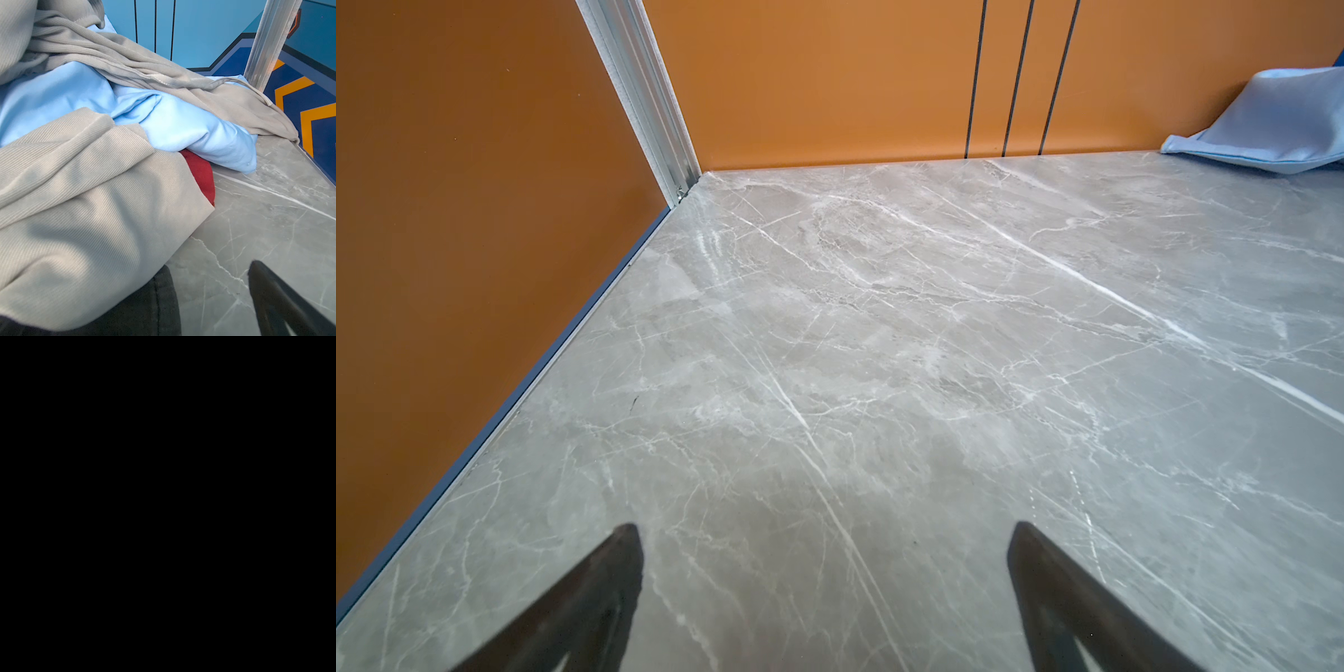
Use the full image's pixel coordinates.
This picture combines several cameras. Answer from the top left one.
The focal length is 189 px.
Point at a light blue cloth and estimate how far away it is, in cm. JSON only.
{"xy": [183, 128], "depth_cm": 16.0}
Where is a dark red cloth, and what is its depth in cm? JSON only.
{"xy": [201, 174], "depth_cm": 19.1}
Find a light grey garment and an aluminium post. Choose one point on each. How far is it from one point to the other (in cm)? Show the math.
Light grey garment: pixel (56, 210), depth ~ 9.7 cm
Aluminium post: pixel (268, 43), depth ~ 39.3 cm
Difference in the image plane ~ 38.4 cm
Depth difference = 39.3 - 9.7 = 29.6 cm
Distance = sqrt(difference in the image plane**2 + depth difference**2) = sqrt(38.4**2 + 29.6**2) = 48.5 cm
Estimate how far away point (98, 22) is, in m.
0.184
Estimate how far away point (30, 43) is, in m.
0.140
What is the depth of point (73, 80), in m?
0.156
